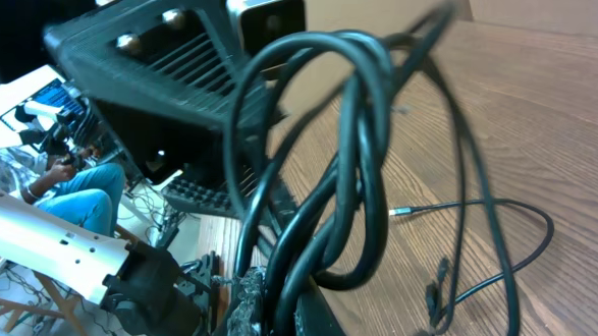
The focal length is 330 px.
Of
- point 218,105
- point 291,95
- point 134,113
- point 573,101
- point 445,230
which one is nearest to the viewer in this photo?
point 218,105

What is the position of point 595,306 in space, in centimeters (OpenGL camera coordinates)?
(25.2, -11.8, -28.8)

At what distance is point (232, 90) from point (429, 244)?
14.36 inches

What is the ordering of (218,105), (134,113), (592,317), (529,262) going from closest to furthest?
(218,105) < (134,113) < (592,317) < (529,262)

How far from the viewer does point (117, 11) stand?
0.124 metres

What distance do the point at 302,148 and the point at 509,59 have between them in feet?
1.459

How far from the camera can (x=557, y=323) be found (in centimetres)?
29.1

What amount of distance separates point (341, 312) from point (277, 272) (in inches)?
13.98

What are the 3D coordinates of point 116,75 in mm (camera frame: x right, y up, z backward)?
(-64, 32, -113)

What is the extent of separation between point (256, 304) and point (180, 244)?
100.21 inches

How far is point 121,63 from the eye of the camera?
0.380ft

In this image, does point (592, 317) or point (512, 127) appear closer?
point (592, 317)

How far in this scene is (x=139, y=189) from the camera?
347.1 cm

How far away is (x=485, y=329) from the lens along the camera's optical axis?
1.030ft

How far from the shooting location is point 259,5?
177 millimetres

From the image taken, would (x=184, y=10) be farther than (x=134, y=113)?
No

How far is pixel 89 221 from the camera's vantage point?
1582mm

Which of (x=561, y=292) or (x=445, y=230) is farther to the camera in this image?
(x=445, y=230)

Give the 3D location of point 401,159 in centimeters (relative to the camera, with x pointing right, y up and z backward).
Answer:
(17.3, 1.5, -56.2)

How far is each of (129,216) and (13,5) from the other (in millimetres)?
3120

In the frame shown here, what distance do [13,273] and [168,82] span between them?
3394 millimetres

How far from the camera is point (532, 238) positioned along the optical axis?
14.03 inches

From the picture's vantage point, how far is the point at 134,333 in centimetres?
39.6
